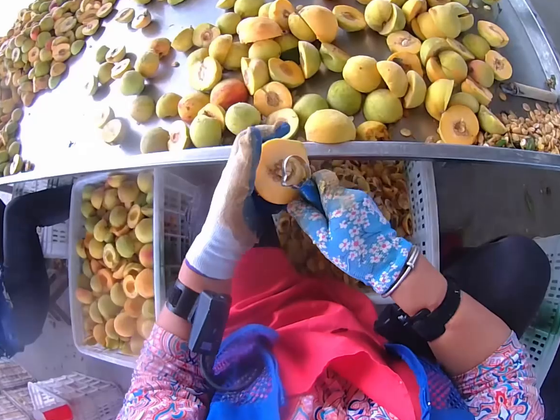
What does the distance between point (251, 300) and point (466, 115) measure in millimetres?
426

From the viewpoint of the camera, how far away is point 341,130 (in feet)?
1.224

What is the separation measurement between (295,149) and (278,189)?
0.149 feet

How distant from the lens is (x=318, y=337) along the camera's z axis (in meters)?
0.288

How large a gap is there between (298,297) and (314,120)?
0.270 metres

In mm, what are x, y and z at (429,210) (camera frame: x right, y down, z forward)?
(284, 1, 507)

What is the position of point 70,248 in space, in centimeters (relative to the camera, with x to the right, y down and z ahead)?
(-61.9, 11.5, 70.7)

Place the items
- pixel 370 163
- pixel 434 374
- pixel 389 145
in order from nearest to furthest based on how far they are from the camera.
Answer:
pixel 434 374, pixel 389 145, pixel 370 163

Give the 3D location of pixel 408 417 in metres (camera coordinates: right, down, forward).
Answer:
(0.107, 0.165, 0.176)

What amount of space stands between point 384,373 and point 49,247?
104.6 cm

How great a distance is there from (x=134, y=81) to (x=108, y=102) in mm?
126

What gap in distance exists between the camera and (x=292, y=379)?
0.249m

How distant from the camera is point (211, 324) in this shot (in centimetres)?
27.4

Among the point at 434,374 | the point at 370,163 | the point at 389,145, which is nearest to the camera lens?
the point at 434,374

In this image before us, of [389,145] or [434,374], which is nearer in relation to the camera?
[434,374]

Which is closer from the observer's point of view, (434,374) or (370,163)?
(434,374)

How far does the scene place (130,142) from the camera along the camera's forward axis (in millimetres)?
541

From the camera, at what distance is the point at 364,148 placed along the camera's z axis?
0.365m

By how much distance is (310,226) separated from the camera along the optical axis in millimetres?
287

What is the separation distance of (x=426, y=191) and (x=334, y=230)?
1.132 feet

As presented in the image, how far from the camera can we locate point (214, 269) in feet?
1.025

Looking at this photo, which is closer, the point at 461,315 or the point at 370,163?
the point at 461,315

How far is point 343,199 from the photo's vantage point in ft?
0.900
